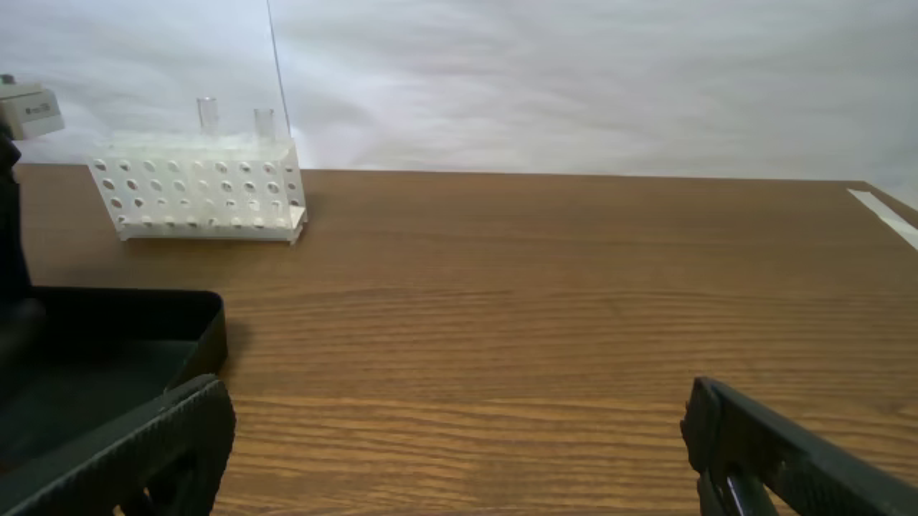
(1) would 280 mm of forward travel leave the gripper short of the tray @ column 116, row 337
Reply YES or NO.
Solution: NO.
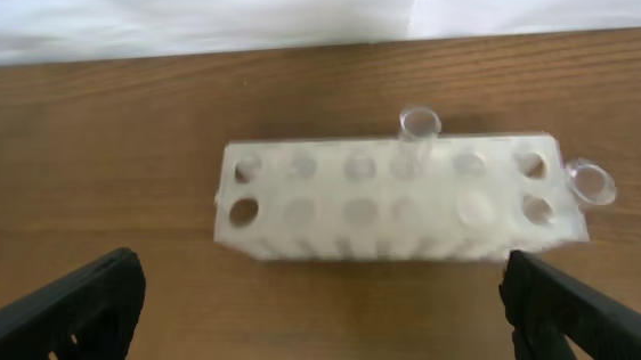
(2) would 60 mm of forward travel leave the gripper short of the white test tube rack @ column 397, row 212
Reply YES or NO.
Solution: YES.
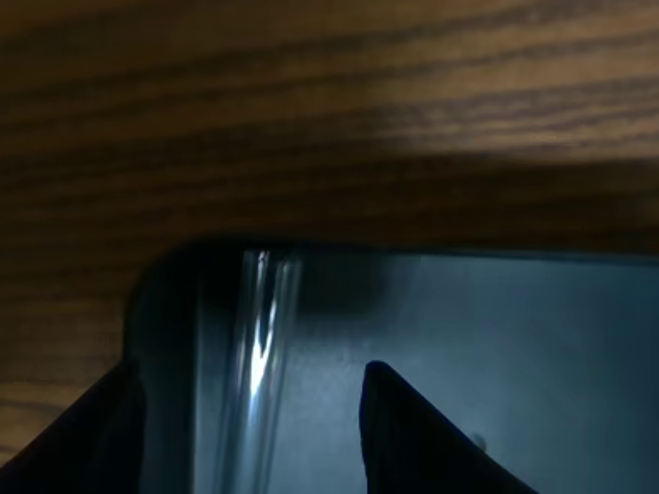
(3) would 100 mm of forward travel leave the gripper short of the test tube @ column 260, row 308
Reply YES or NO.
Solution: NO.
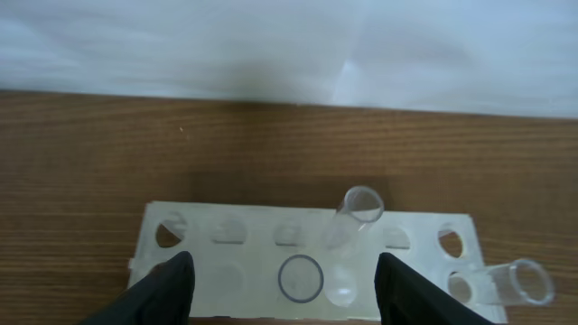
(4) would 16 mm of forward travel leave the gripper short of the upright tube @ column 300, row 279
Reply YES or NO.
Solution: YES.
